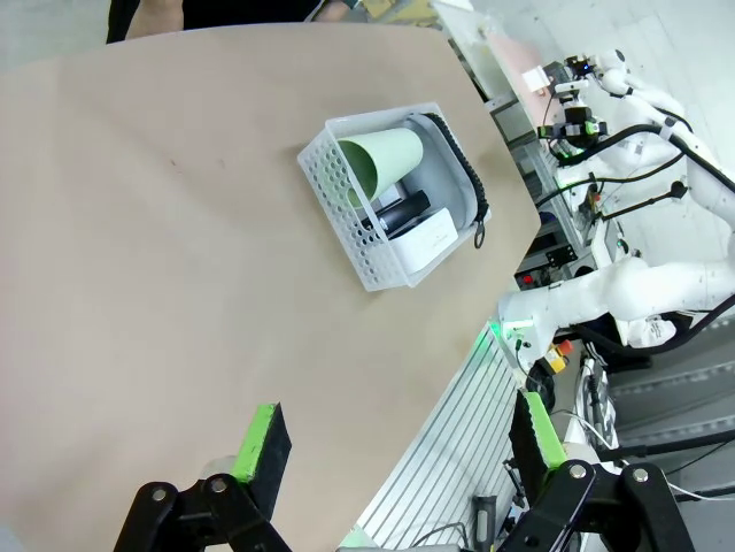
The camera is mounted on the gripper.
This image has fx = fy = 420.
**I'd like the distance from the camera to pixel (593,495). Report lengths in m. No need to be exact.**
About 0.08 meters

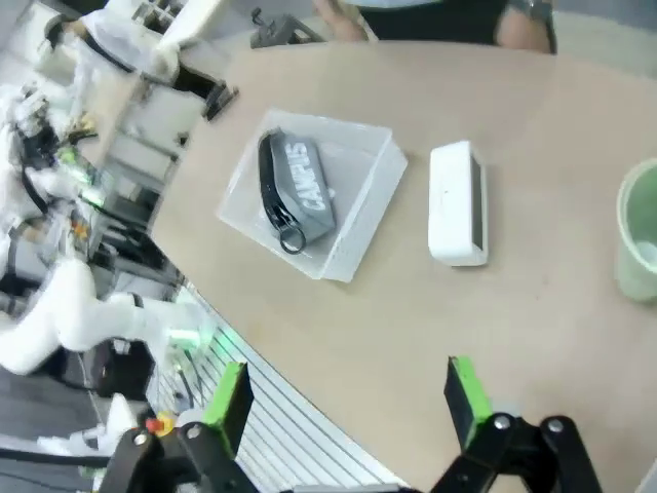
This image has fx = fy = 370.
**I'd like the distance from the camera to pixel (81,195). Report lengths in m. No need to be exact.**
About 1.91 meters

